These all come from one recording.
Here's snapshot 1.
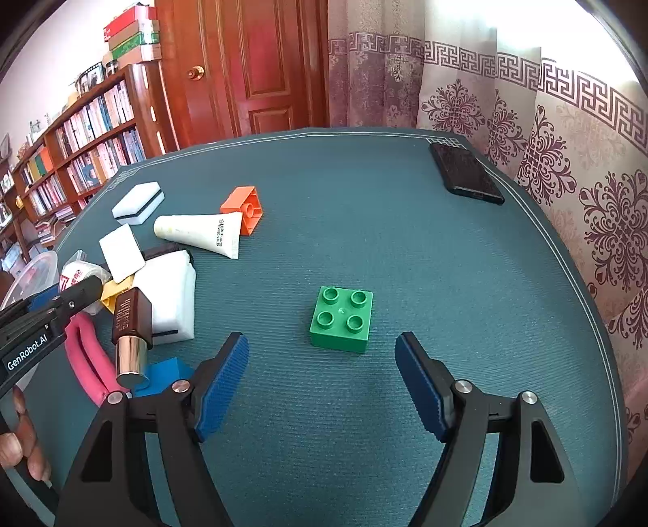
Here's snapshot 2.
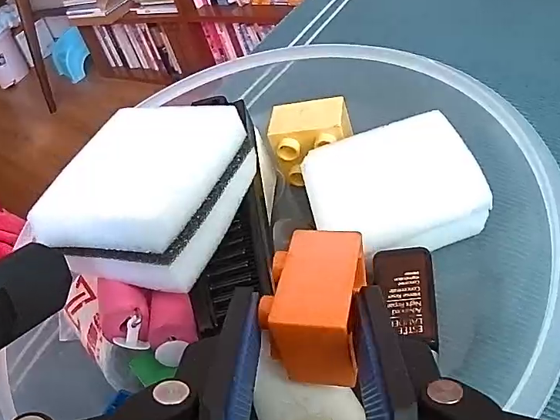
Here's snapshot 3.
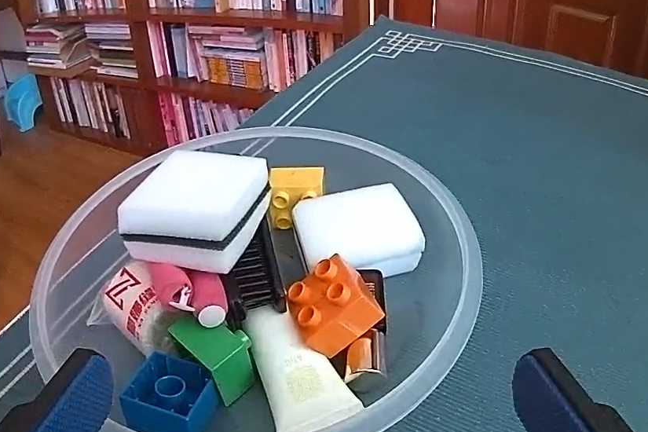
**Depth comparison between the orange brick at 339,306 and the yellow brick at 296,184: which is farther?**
The yellow brick.

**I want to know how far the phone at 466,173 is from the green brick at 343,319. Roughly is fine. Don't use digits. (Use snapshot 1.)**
Two hundred sixty-five millimetres.

